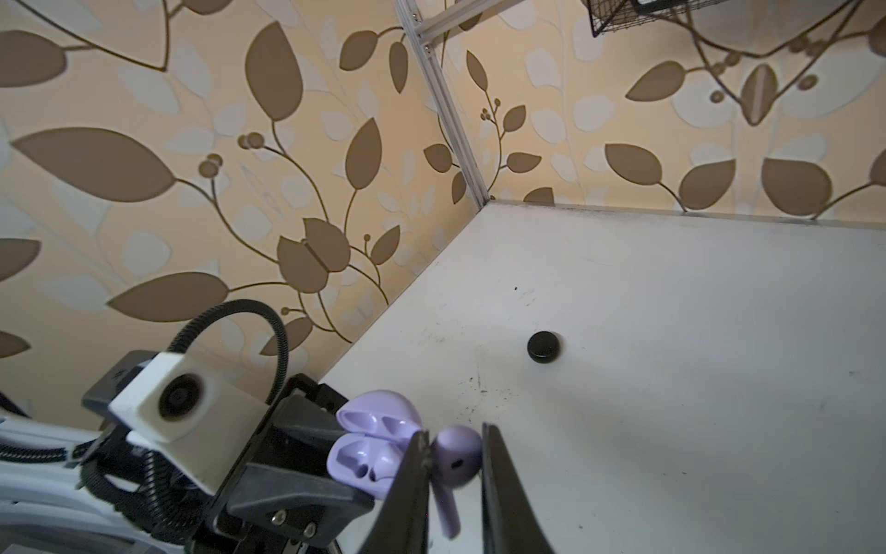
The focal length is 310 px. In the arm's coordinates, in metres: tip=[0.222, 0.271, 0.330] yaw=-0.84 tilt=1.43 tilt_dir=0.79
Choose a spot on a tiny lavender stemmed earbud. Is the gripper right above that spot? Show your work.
Tiny lavender stemmed earbud: at (455, 456)
Where the gripper would land: (451, 446)
Offset right in the picture ~ 0.002 m
Offset up in the picture ~ -0.003 m
Picture right, in the arm's axes = (cos(yaw), sin(yaw)) = (cos(-0.84), sin(-0.84)) = (0.667, -0.745)
Picture up, in the arm's axes = (-sin(yaw), cos(yaw)) = (0.745, 0.667)
Move = offset right * picture right + offset up * picture up = 0.002 * (0.667, -0.745) + (-0.003) * (0.745, 0.667) = (-0.001, -0.003) m
Target = tip + move = (0.222, 0.271) + (-0.001, -0.003) = (0.221, 0.268) m
Length of the move = sqrt((-0.001)**2 + (-0.003)**2) = 0.003 m
Lined up (within 0.02 m)? 0.003 < 0.02, so yes
